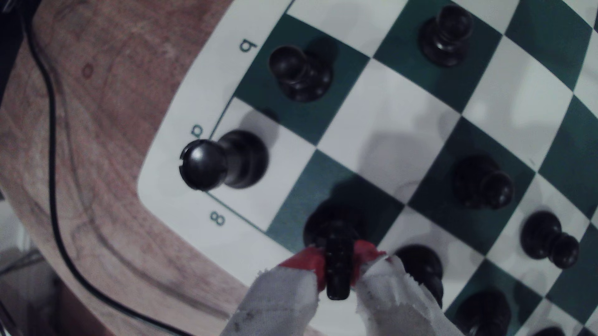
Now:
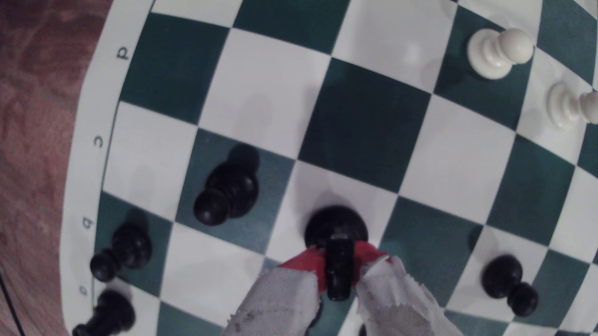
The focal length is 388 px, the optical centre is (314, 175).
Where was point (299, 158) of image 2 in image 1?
[505, 35]
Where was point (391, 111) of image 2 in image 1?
[569, 28]
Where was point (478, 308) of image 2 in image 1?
out of view
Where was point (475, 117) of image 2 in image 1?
out of view
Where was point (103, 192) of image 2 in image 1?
[286, 16]
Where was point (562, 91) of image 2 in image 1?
out of view
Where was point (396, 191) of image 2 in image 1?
[571, 90]
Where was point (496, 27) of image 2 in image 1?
out of view
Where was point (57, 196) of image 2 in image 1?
[211, 17]
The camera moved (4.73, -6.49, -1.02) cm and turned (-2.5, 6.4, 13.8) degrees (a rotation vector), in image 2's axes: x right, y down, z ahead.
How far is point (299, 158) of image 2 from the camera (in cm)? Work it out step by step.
In image 1: (505, 35)
Lens distortion: too large to triangulate
Depth by eye ≈ 12.9 cm
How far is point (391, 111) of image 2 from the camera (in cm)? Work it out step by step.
In image 1: (569, 28)
Lens distortion: too large to triangulate
Depth by eye ≈ 12.5 cm
